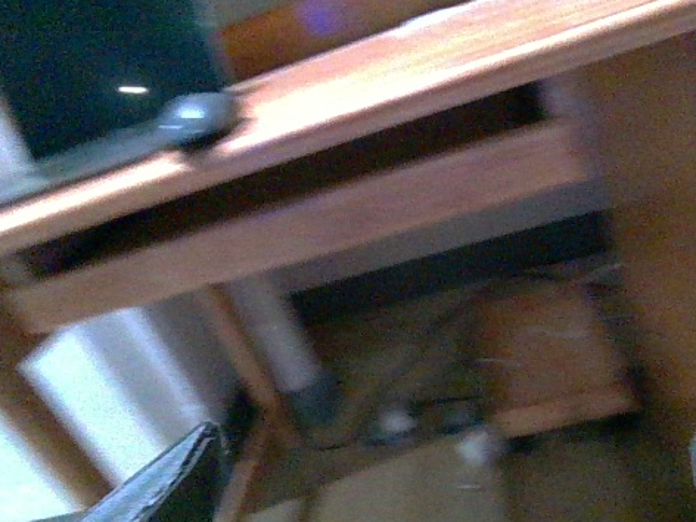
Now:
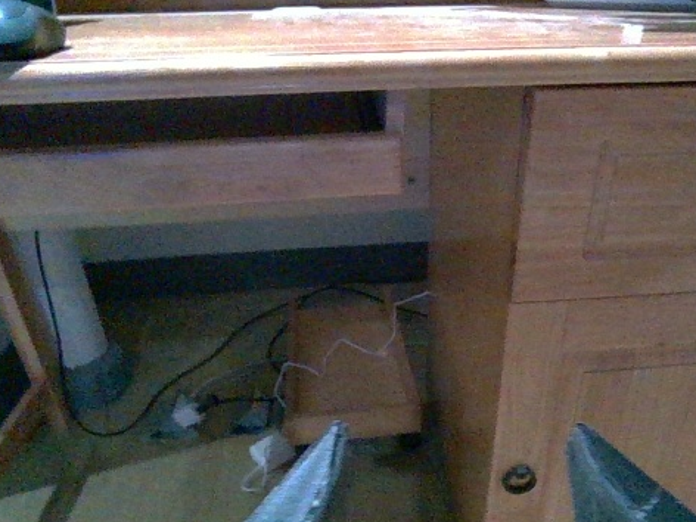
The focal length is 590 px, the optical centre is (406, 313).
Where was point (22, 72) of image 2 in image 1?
[225, 153]
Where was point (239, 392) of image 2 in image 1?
[442, 394]
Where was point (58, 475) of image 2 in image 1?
[300, 488]
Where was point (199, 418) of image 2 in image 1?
[411, 422]
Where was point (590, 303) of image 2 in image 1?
out of view
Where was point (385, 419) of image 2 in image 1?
[593, 401]
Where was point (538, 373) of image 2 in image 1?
out of view
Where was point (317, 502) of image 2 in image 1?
on the gripper
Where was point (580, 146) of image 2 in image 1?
out of view
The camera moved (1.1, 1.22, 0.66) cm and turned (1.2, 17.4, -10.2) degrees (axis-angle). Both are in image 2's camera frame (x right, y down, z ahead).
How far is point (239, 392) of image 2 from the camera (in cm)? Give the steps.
In image 1: (442, 394)
Lens distortion: small
Corrected for the turn = (442, 394) rotated by (-1.2, -17.4, 10.2) degrees = (244, 398)
Parallax in y = 398 - 392 = 6 px, too small to triangulate
Depth by eye: about 125.0 cm
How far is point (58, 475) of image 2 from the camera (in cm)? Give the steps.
In image 1: (300, 488)
Lens distortion: small
Corrected for the turn = (300, 488) rotated by (-1.2, -17.4, 10.2) degrees = (61, 482)
Parallax in y = 482 - 475 = 7 px, too small to triangulate
Depth by eye: about 105.5 cm
